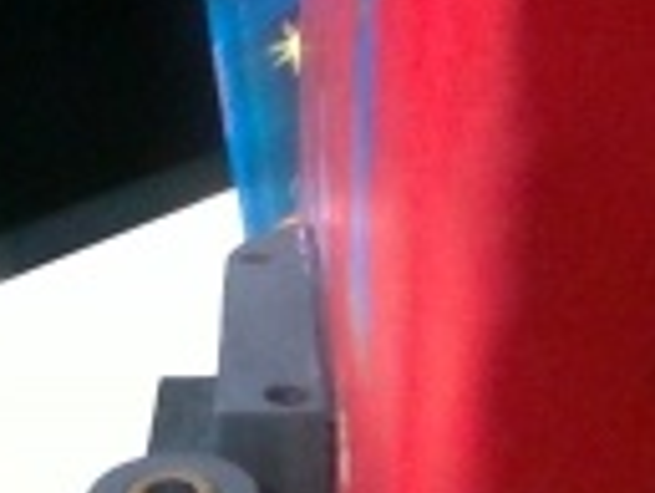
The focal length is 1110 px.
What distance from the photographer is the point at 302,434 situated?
87 mm

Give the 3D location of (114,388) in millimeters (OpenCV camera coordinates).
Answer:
(-100, 66, 509)

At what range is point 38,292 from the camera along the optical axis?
581 mm

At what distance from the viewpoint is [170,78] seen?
1.341 metres

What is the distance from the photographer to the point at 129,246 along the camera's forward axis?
0.619 metres

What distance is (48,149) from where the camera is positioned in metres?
1.237

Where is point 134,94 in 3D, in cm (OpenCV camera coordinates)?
(-23.2, -18.2, 131.1)

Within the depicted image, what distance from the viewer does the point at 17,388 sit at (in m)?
0.511

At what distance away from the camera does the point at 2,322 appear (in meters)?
0.557

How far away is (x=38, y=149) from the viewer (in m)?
1.230

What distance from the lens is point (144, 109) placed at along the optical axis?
132.5cm
